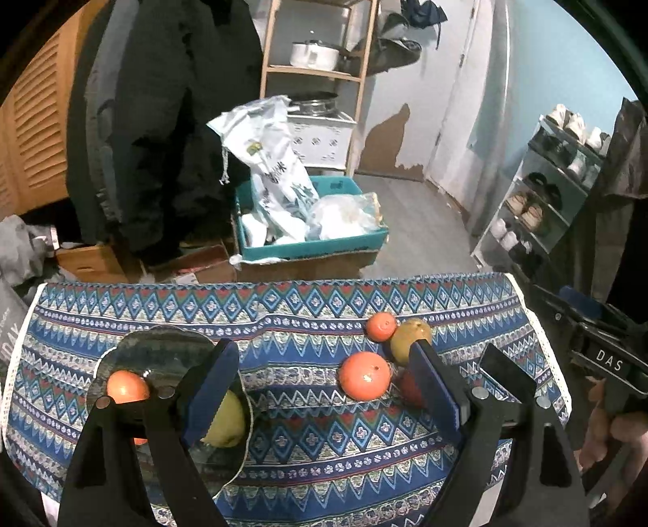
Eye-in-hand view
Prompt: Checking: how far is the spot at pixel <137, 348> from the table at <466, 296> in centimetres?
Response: 59.0 cm

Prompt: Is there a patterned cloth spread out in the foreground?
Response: Yes, a patterned cloth is spread out in the foreground.

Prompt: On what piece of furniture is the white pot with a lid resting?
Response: On the shelving rack.

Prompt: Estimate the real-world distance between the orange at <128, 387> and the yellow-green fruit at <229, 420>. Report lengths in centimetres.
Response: 14.6 cm

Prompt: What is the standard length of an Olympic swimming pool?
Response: An Olympic swimming pool is 50 metres long.

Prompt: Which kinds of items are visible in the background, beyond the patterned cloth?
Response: Hanging jackets, a shelving rack, a pot, a teal bin, plastic bags and shoes.

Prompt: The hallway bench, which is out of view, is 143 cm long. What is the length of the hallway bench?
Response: The hallway bench is 143 cm long.

